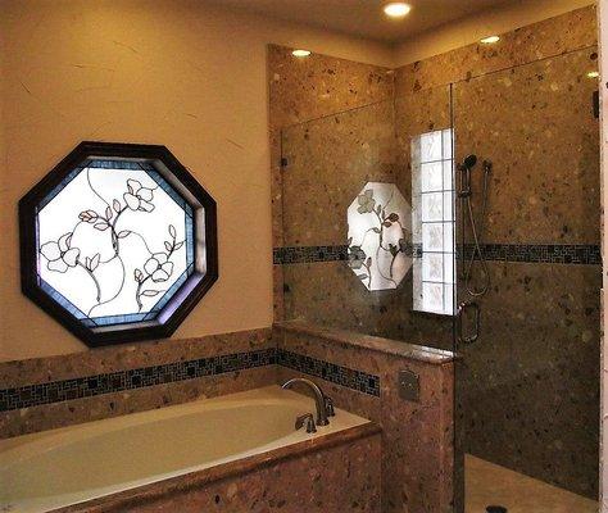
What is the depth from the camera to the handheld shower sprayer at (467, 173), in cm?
304.9
